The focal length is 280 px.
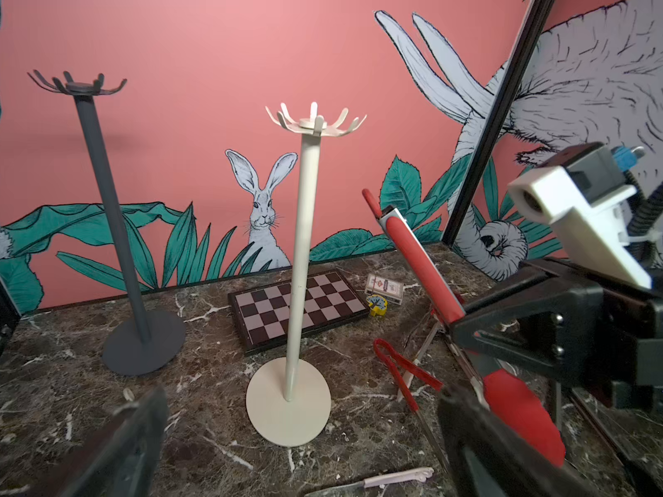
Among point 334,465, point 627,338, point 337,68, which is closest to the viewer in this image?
point 627,338

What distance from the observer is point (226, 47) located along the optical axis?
478 mm

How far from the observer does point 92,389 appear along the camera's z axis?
0.407m

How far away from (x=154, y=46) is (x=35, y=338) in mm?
532

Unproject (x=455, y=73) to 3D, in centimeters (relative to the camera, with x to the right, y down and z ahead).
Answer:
(30.8, -41.6, 74.0)

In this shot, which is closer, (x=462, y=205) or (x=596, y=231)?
(x=596, y=231)

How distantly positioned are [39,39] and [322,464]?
71.2 centimetres

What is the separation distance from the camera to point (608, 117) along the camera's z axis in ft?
2.175

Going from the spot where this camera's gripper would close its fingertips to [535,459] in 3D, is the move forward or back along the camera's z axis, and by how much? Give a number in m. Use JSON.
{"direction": "back", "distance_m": 0.026}

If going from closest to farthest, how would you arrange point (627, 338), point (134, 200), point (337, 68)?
1. point (627, 338)
2. point (134, 200)
3. point (337, 68)

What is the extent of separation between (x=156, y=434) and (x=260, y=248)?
648 millimetres

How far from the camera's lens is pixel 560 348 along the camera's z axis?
20.5 centimetres

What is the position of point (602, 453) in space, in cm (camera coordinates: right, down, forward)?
(41.5, 29.8, 49.7)

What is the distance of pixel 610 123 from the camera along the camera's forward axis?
661 millimetres

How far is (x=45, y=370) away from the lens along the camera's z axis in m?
0.413

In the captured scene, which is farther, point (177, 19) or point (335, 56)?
point (335, 56)

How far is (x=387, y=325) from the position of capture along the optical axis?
0.640 meters

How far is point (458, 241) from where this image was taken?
3.385 feet

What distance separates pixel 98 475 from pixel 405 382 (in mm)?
479

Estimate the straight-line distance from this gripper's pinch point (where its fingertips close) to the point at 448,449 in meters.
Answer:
0.051

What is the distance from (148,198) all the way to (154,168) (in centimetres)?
6.1

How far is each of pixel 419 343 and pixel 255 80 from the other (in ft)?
1.979

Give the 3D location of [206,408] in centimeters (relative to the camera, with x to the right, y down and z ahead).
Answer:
(-19.8, 23.5, 42.3)

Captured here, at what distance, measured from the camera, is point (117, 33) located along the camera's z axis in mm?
396

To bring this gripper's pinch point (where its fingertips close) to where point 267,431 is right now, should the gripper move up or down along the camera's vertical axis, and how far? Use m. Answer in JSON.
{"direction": "down", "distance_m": 0.207}

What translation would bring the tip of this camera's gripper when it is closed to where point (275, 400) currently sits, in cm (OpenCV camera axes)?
(-8.2, 18.3, 35.6)

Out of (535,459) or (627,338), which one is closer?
(535,459)
